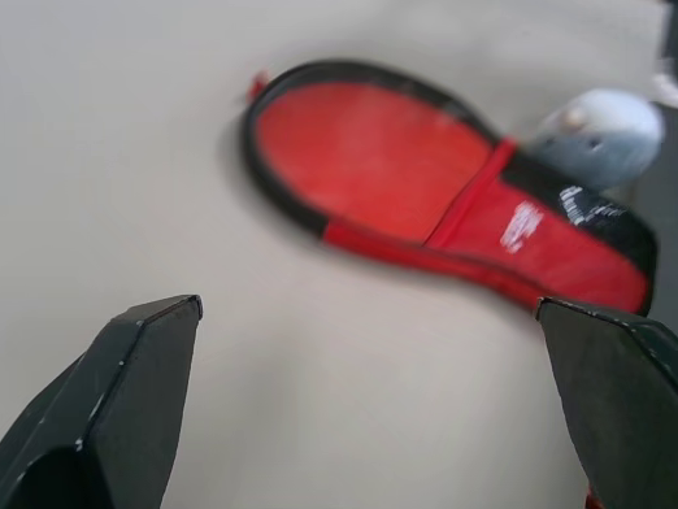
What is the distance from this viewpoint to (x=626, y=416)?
0.074 metres

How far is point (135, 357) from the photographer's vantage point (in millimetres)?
68

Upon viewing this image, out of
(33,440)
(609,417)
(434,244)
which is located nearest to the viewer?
(33,440)

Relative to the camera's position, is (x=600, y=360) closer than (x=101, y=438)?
No

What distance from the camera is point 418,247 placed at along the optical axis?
0.858ft

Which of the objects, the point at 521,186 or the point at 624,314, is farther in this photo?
the point at 521,186

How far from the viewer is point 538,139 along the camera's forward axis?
1.083 feet

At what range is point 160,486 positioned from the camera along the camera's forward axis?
7.4 cm

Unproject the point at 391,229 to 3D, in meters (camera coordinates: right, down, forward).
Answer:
(0.027, -0.013, 0.267)

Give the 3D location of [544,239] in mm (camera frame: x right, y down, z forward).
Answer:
(112, -8, 281)

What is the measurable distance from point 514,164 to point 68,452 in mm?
304

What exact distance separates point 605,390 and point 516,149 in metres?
0.267

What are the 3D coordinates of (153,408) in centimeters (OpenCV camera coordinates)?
(-2.7, 2.3, 7.3)

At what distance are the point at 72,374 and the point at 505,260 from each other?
0.778ft

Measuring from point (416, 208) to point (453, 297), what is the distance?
0.053 m

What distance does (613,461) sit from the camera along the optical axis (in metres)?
0.077

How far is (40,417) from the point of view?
5.9cm

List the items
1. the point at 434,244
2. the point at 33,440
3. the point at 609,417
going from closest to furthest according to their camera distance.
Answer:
the point at 33,440 < the point at 609,417 < the point at 434,244

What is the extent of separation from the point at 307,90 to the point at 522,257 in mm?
164

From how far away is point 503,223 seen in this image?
28.3 cm

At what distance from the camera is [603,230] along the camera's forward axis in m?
0.293
